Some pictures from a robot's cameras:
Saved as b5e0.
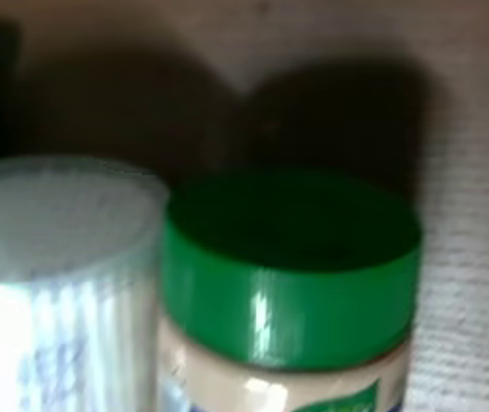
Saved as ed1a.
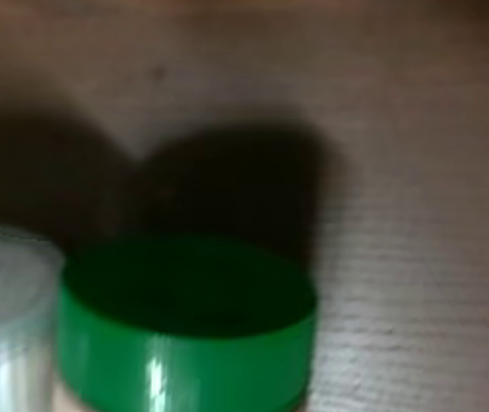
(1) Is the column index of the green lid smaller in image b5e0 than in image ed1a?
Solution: no
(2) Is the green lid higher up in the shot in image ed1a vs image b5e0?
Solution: no
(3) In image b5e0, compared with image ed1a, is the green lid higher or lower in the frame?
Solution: higher
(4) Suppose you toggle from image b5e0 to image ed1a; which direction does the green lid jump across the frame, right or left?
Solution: left
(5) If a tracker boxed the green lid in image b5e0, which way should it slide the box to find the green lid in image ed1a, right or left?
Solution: left
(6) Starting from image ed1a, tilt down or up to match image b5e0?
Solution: down
